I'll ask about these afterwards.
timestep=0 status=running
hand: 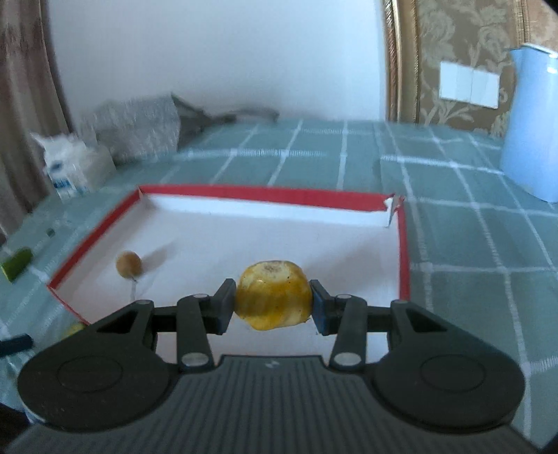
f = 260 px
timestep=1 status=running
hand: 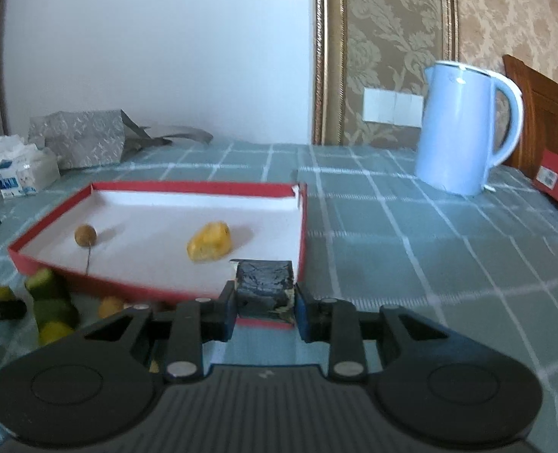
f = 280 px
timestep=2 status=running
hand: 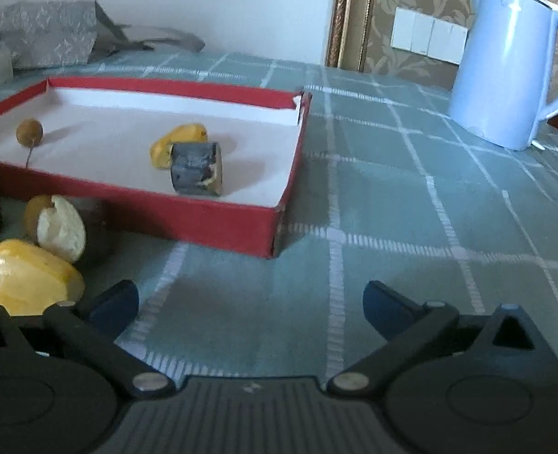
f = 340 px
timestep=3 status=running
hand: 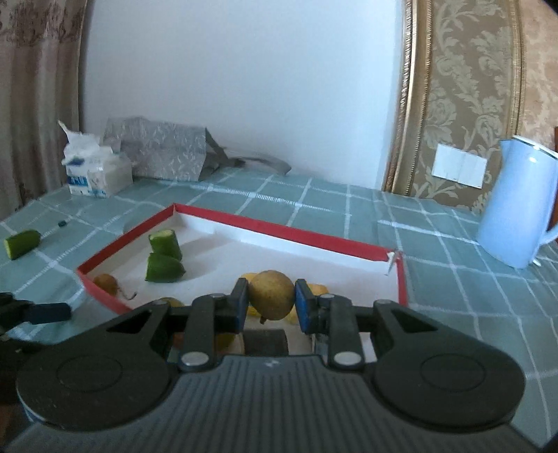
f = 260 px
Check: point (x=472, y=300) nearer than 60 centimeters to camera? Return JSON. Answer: {"result": true}
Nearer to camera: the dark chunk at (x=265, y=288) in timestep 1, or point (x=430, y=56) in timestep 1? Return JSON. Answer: {"result": "dark chunk at (x=265, y=288) in timestep 1"}
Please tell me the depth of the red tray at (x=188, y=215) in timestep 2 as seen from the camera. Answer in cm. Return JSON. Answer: {"result_cm": 17}
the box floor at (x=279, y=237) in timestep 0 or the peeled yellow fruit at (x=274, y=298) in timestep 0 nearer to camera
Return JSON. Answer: {"result": "peeled yellow fruit"}
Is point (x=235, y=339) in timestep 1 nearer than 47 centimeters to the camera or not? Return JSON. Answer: {"result": true}
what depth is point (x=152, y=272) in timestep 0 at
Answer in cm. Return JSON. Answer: {"result_cm": 23}
